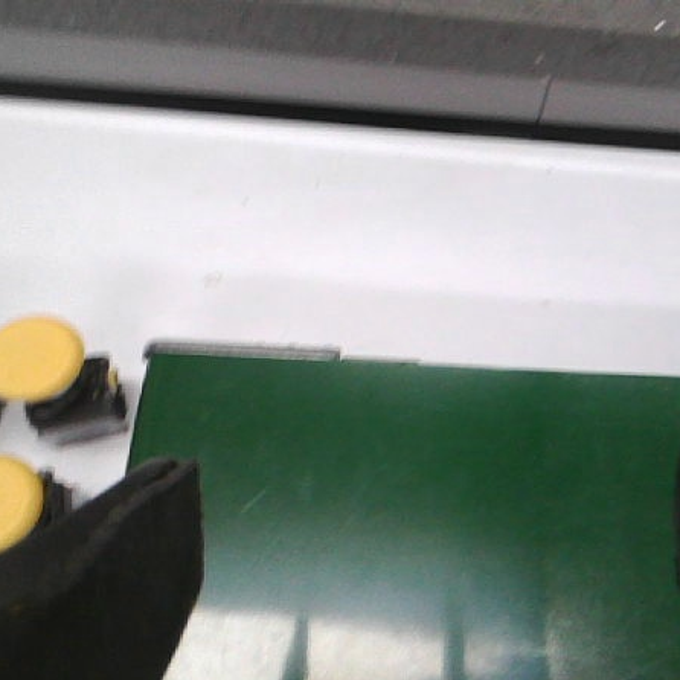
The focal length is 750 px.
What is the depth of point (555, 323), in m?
0.400
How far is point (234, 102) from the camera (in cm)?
45.1
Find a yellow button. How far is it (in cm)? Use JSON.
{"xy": [34, 354], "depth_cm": 29.2}
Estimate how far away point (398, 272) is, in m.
0.407
